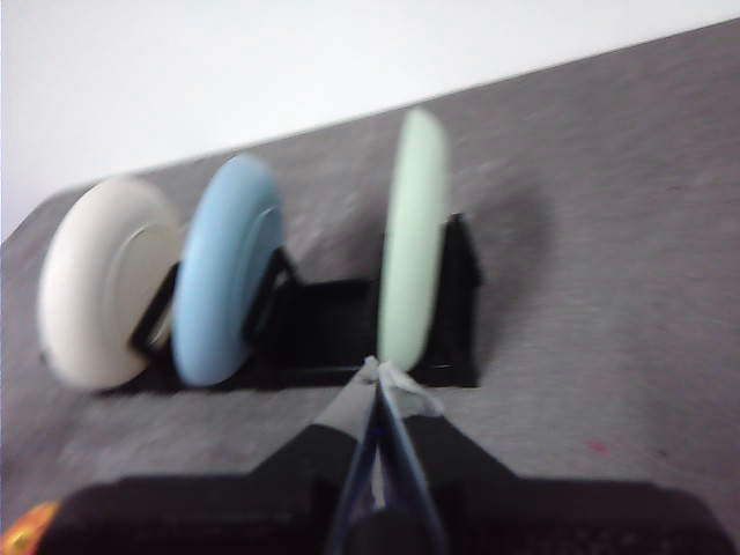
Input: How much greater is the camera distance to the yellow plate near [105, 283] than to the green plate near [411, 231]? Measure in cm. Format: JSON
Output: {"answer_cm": 13.8}
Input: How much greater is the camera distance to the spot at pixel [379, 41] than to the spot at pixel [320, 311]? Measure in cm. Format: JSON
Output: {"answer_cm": 19.8}
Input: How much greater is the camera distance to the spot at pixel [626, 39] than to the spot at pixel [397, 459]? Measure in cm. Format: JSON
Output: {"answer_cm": 56.3}
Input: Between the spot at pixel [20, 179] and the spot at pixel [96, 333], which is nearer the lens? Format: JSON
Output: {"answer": "spot at pixel [96, 333]"}
